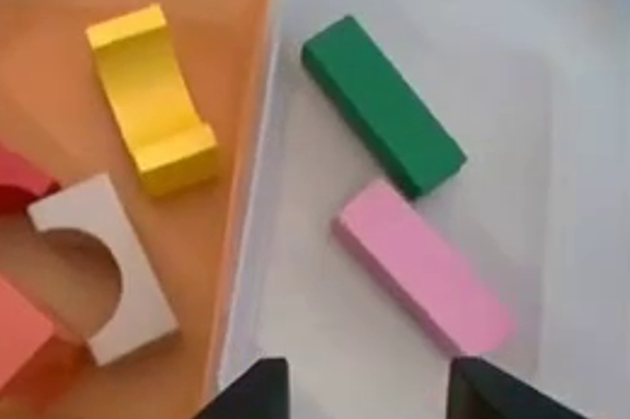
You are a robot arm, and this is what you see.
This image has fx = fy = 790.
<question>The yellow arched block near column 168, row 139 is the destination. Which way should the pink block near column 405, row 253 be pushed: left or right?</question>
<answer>left</answer>
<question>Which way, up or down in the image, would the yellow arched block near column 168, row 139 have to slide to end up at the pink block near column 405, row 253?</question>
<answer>down</answer>
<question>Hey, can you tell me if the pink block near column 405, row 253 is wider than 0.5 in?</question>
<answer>Yep.</answer>
